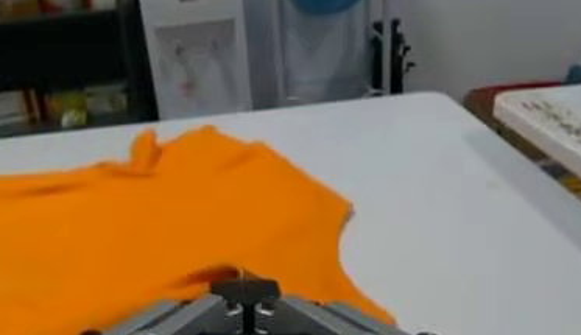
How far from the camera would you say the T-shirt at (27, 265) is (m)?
0.403 metres
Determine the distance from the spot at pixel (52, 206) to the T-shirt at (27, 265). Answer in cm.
10.6 centimetres
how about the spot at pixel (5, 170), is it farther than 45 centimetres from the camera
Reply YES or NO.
YES
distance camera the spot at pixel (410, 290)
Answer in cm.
36.8 centimetres
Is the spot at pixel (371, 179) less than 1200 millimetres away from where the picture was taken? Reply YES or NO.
YES
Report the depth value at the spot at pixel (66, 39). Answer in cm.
177.5 centimetres
